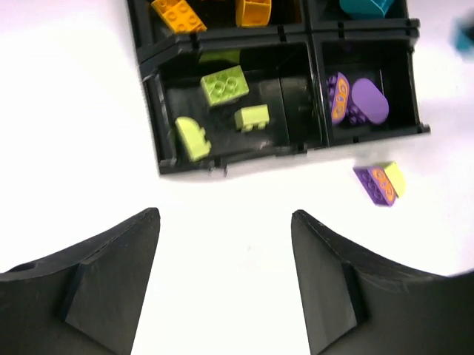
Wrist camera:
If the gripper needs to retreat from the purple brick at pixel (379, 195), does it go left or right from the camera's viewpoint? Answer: Left.
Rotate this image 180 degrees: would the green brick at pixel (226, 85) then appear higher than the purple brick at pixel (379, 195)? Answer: No.
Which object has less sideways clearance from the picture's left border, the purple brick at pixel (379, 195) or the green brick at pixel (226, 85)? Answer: The green brick.
